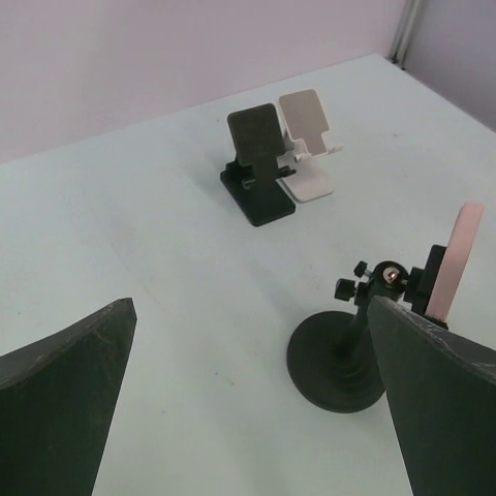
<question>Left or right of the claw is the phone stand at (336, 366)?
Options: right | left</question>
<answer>right</answer>
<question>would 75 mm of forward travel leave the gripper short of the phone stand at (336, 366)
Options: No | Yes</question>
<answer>Yes</answer>
